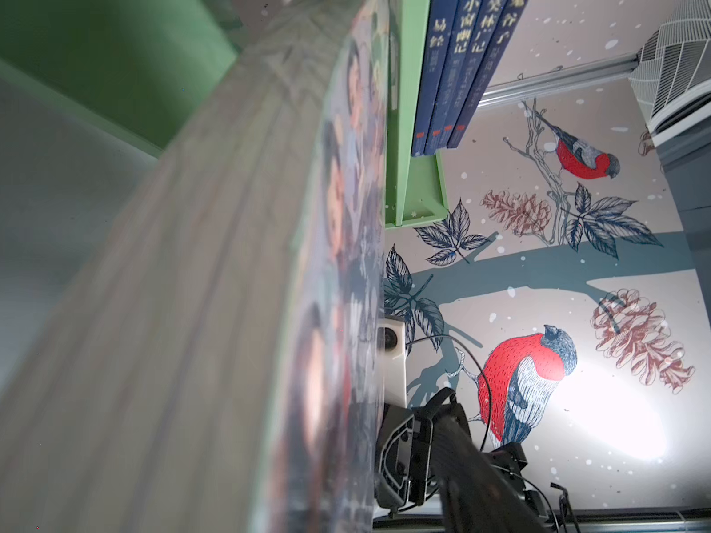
(1) In the actual world, the spot at (x=33, y=312) is how far from the spot at (x=581, y=441), in m? A rough figure will do. Number only.
Solution: 1.00
(2) Depth of the spot at (x=638, y=296) from the viewer, in m? A rough figure will do. Number only.
Solution: 0.73
(3) I want to know how far the spot at (x=581, y=441) is from the camera. In m, please. A rough figure will do. Number only.
Solution: 0.74
(4) How much distance separates the camera from the spot at (x=532, y=212), in m? A rough figure will do. Number only.
Solution: 0.79
(5) Would you say the spot at (x=42, y=170) or the spot at (x=570, y=137) is farther from the camera?
Solution: spot at (x=570, y=137)
(6) Please report the distance between the lens and the spot at (x=588, y=300). In m, please. A rough figure will do. Number only.
Solution: 0.75
(7) For the log: distance between the spot at (x=42, y=170) and the spot at (x=638, y=296), in m? A rough figure will do. Number only.
Solution: 1.05
(8) Distance of the spot at (x=33, y=312) from the lens, in m? A rough figure will do. Number only.
Solution: 0.20
